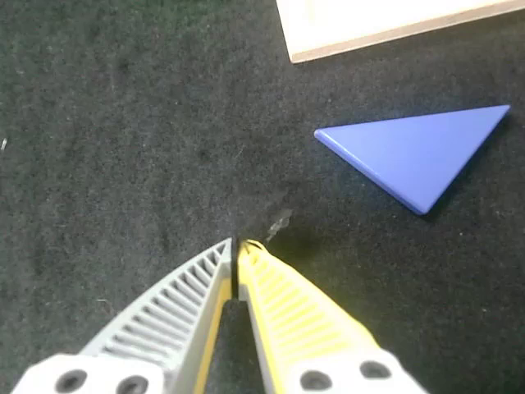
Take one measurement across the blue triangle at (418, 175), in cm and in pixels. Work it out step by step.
Physical size ≈ 3.5 cm
Edge pixels: (411, 116), (424, 214)
Size in pixels = √((424 - 411)² + (214 - 116)²) = 99 px
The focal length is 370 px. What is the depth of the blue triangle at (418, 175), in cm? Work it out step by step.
Depth = focal length × physical size / size in pixels = 370 × 3.5 / 99 = 13.1 cm
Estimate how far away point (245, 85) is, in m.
0.143
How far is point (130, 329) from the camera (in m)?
0.088
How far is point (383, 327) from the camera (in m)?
0.130
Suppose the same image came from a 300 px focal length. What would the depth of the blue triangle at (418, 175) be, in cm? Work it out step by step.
Depth = focal length × physical size / size in pixels = 300 × 3.5 / 99 = 10.6 cm
